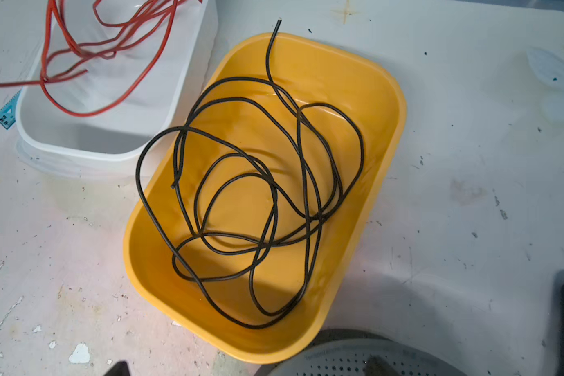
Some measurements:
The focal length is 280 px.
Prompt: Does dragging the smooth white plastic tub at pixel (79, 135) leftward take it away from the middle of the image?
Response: yes

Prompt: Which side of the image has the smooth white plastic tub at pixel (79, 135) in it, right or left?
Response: left

